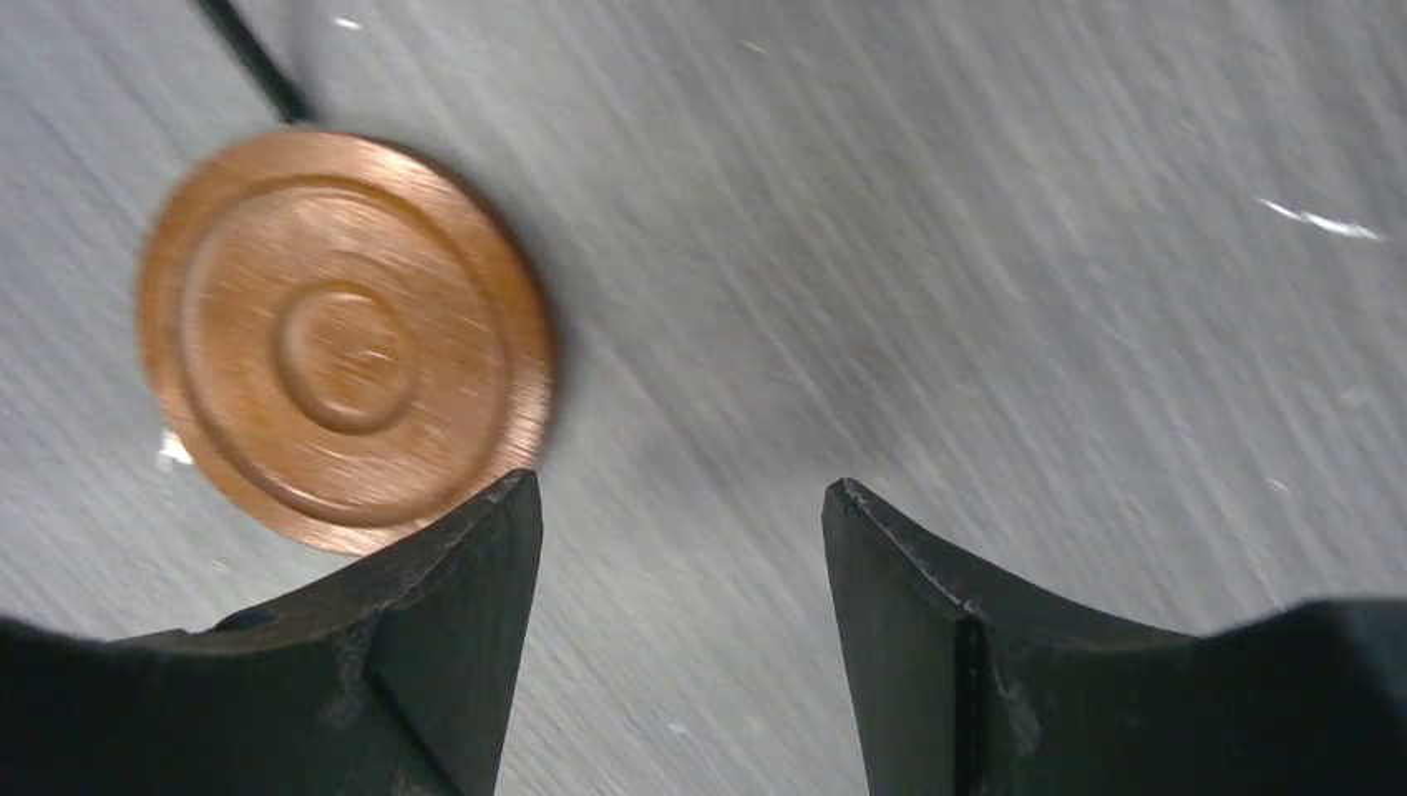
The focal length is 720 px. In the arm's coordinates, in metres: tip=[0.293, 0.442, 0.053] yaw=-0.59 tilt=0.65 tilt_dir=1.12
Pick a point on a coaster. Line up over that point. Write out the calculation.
Coaster: pixel (349, 355)
Spot straight below the gripper: (697, 444)
Offset right in the image: about -0.088 m
Offset up in the image: about 0.023 m
Image right, in the arm's axes = (cos(yaw), sin(yaw)) = (cos(-0.59), sin(-0.59)) = (0.831, -0.556)
Image up, in the arm's axes = (-sin(yaw), cos(yaw)) = (0.556, 0.831)
Move = offset right * image right + offset up * image up = -0.088 * (0.831, -0.556) + 0.023 * (0.556, 0.831) = (-0.060, 0.068) m
New position = tip + move = (0.293, 0.442) + (-0.060, 0.068) = (0.233, 0.510) m
Distance to move = sqrt((-0.060)^2 + 0.068^2) = 0.091 m
Lined up to begin with (within 0.02 m)? 0.091 >= 0.02, so no
